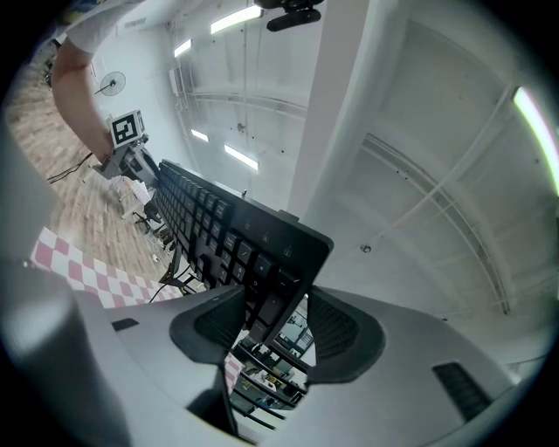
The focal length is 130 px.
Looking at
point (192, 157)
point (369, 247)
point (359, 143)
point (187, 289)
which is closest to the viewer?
point (187, 289)

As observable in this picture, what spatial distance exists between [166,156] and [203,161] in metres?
1.857

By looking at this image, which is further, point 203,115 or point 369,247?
point 203,115

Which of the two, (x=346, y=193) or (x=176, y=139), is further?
(x=176, y=139)

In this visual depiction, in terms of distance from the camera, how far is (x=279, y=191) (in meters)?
4.199

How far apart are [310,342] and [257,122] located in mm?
10202

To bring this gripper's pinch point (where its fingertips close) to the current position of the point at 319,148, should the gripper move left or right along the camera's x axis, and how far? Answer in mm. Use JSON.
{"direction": "right", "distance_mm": 319}

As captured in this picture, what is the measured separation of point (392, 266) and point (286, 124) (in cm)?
417.5

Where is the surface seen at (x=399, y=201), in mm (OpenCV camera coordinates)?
(2108, -366, 1781)

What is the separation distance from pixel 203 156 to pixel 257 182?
349.9 cm

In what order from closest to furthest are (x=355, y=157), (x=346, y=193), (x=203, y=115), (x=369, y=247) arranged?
(x=355, y=157), (x=369, y=247), (x=346, y=193), (x=203, y=115)

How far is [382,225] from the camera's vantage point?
2286mm

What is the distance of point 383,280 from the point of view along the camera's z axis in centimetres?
298.2

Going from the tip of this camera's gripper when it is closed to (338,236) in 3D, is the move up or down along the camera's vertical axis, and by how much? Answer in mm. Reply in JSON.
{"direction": "down", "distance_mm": 307}

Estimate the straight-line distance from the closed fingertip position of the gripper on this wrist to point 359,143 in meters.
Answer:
2.260

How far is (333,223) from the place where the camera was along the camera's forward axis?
3142 mm

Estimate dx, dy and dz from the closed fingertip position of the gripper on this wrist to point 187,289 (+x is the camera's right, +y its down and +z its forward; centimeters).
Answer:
(-113.0, 79.6, 126.9)

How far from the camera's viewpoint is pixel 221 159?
198.79 inches

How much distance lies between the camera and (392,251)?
2.376 meters

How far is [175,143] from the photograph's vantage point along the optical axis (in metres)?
4.203

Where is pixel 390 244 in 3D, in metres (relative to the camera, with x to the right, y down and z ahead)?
(2.462, 0.469, 2.327)

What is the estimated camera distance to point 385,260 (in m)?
2.633

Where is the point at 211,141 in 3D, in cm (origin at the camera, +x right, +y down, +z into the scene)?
(-270.0, -332.9, 462.8)

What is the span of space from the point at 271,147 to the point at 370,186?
254.0 cm

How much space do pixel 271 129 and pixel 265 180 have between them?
1723 mm

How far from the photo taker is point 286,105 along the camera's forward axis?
1.947 metres

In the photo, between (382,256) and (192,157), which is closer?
(382,256)
